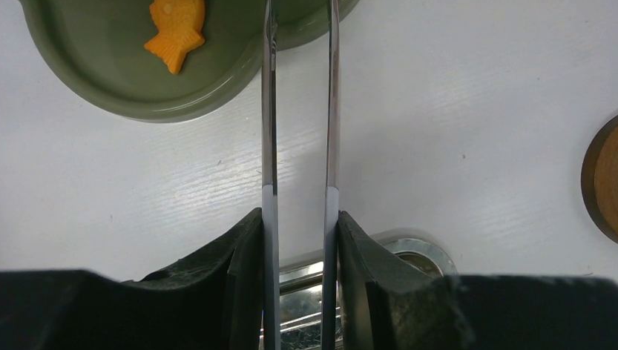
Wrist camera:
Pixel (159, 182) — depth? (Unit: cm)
22.9 cm
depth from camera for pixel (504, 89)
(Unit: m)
0.227 m
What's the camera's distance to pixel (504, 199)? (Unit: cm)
22.8 cm
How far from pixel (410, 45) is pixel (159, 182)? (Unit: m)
0.203 m
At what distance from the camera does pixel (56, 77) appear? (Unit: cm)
22.8 cm
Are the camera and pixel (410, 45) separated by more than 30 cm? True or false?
false
